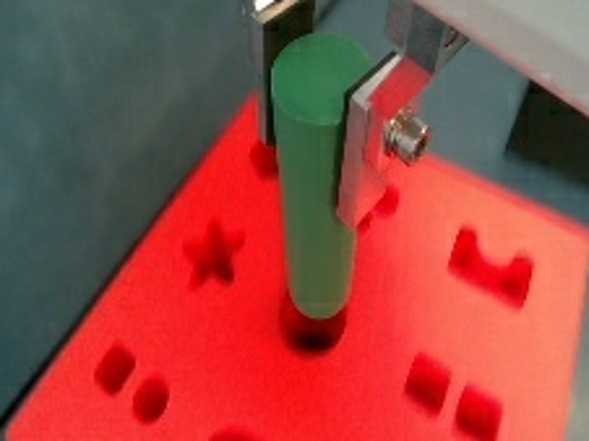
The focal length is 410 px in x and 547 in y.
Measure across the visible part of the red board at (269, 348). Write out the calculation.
Real size ≈ 24.7 cm
Edge pixels: (87, 320), (568, 396)
Apparent size = √((568 − 87)² + (396 − 320)²) = 487 px
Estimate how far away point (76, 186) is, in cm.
27.8
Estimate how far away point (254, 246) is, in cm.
24.0
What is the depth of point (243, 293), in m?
0.227
